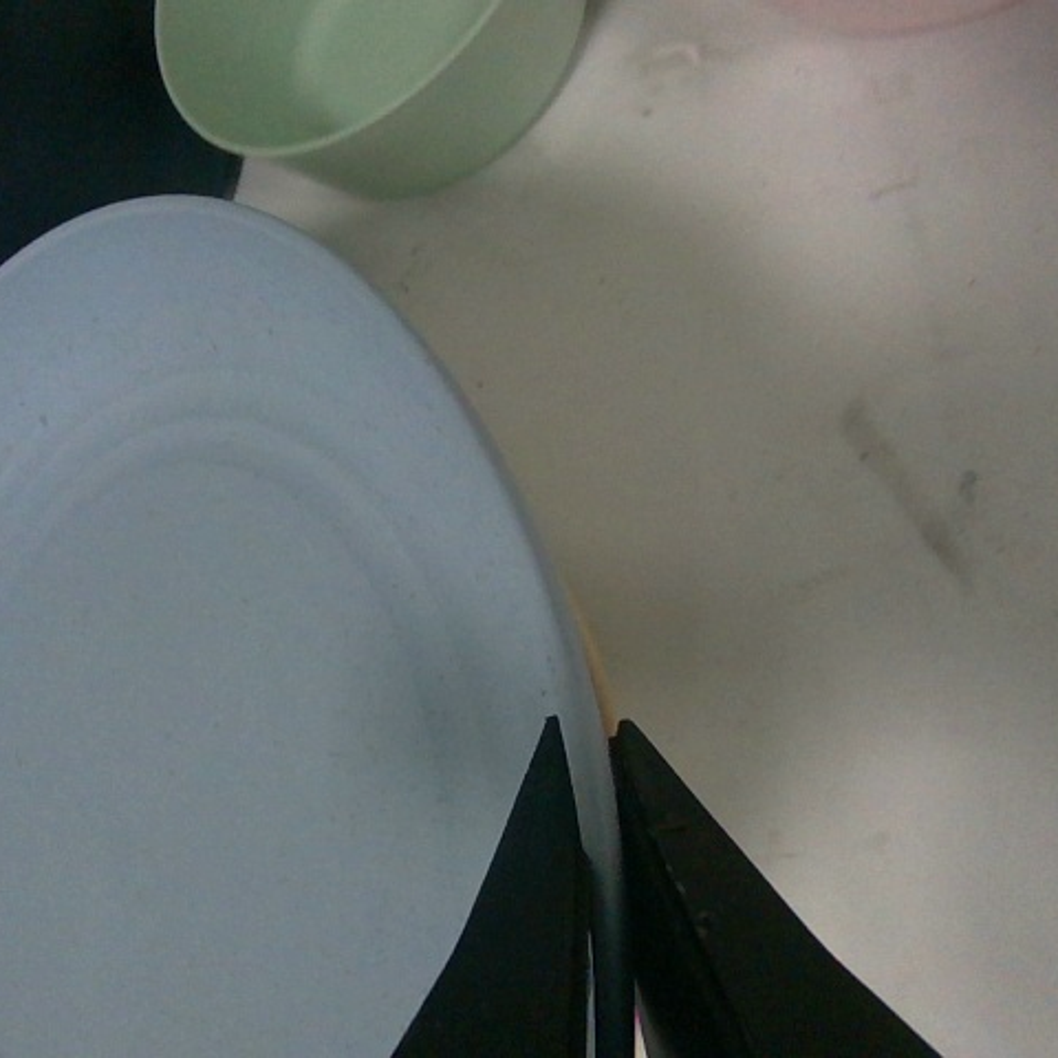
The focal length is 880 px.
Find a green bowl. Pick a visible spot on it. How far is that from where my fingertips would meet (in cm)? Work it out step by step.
Where the fingertips would meet: pixel (550, 736), depth: about 10.0 cm
Green bowl: pixel (360, 84), depth: about 24.6 cm
Forward = object depth - fingertip depth = 24.6 - 10.0 = 14.6 cm
Right of the fingertips: about -4.2 cm
Down from the fingertips: about -15.1 cm
Straight-line distance = sqrt(forward^2 + right^2 + down^2) = sqrt(14.6^2 + (-4.2)^2 + (-15.1)^2) = 21.4 cm
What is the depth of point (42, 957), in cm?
16.8
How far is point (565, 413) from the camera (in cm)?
21.1
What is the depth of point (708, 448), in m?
0.191
